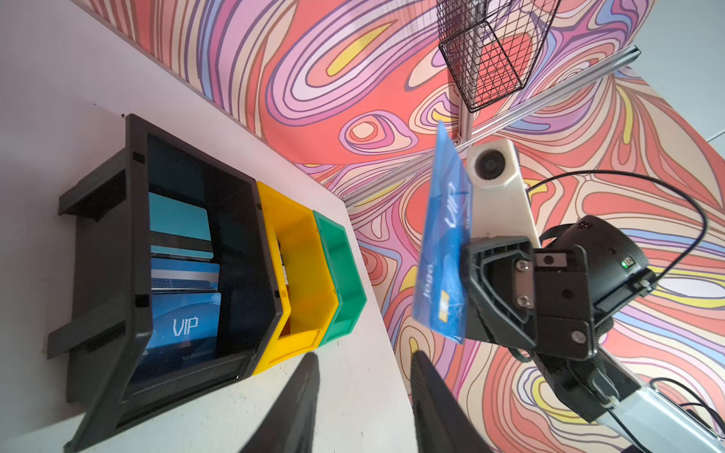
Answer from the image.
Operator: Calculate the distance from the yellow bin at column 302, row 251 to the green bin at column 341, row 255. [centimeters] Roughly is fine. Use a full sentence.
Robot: The distance of the yellow bin at column 302, row 251 from the green bin at column 341, row 255 is about 12 centimeters.
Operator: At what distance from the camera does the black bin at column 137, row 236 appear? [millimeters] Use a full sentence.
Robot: In camera coordinates, the black bin at column 137, row 236 has a depth of 146 millimeters.
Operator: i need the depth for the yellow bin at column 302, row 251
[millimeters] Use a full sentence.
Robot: The z-distance from the camera to the yellow bin at column 302, row 251 is 373 millimeters.
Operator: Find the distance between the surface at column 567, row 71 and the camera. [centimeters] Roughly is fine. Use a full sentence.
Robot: The depth of the surface at column 567, row 71 is 75 centimeters.
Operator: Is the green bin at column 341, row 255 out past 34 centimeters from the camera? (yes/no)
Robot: Yes
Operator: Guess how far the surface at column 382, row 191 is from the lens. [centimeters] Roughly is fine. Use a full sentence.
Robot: In camera coordinates, the surface at column 382, row 191 has a depth of 91 centimeters.
